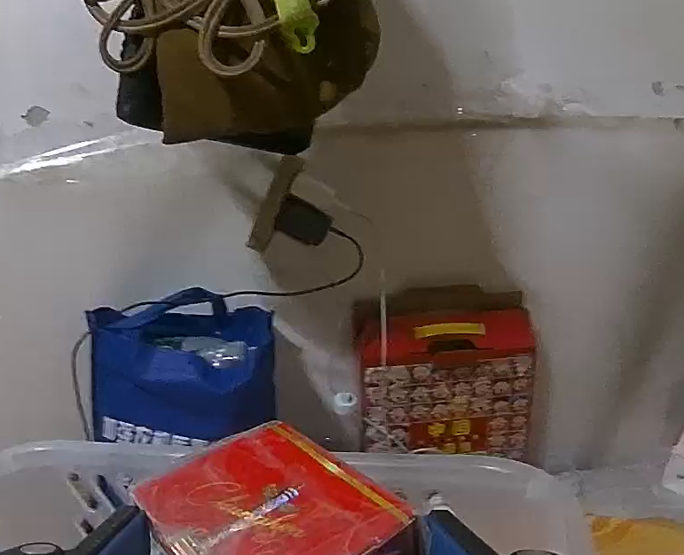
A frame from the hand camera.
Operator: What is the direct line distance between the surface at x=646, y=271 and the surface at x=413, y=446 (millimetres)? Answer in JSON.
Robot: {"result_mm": 470}
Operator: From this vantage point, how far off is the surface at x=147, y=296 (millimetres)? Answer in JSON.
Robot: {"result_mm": 921}
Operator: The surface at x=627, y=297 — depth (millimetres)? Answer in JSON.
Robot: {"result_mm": 1006}
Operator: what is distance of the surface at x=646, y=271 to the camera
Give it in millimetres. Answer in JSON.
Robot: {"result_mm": 997}
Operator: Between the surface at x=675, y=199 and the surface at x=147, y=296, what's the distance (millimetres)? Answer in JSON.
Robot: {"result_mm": 831}
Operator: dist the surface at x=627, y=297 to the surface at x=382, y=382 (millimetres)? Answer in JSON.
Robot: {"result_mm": 428}
